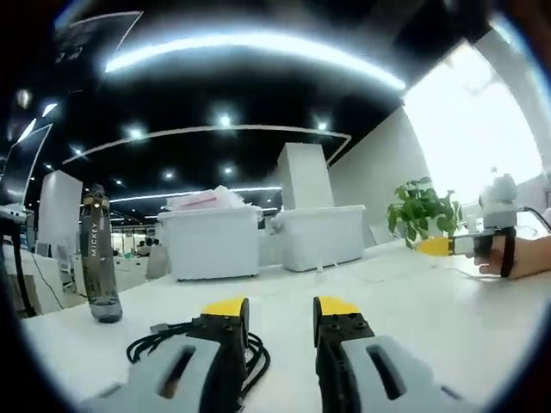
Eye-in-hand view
What's the camera depth reading for the potted plant at x=419, y=211? -> 0.64 m
dist the point at x=138, y=196 to the potted plant at x=419, y=211? -> 5.95 m
What's the depth of the point at x=159, y=199 in this frame? -> 4.54 m
What's the straight distance from the point at x=182, y=178 over to the point at x=159, y=199? -> 1.19 m
depth of the point at x=325, y=128 relative to the point at x=309, y=55, how much more -> 1.39 m
Of the two, the point at x=313, y=178 and the point at x=138, y=196, which is closest to the camera? -> The point at x=313, y=178
How much distance separates the camera from the point at x=182, y=178? -> 4.21 m
Calculate the distance from the point at x=325, y=128 to the point at x=313, y=178. -> 0.96 m
